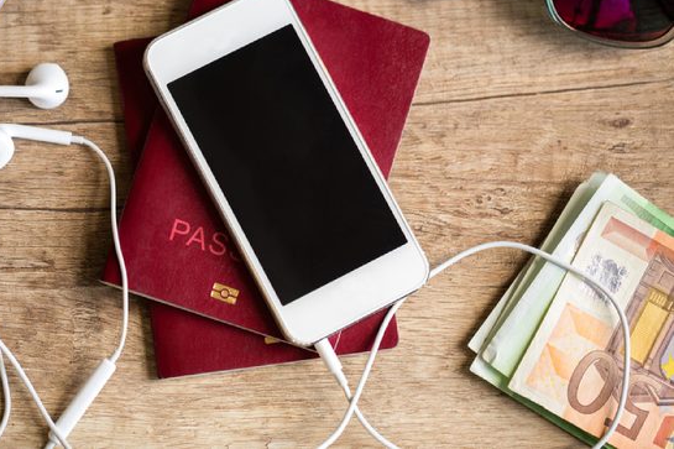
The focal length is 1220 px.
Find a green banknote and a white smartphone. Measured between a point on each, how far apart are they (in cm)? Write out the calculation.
Green banknote: at (544, 286), depth: about 45.3 cm
White smartphone: at (286, 166), depth: about 44.1 cm
Offset across the image: about 10.7 cm
Depth offset = 45.3 - 44.1 = 1.2 cm
Total distance = sqrt(offset across the image^2 + depth offset^2) = sqrt(10.7^2 + 1.2^2) = 10.8 cm
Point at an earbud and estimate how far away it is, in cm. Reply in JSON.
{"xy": [34, 88], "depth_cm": 44.3}
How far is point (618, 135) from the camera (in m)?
0.468
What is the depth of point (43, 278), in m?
0.446
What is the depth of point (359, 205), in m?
0.441
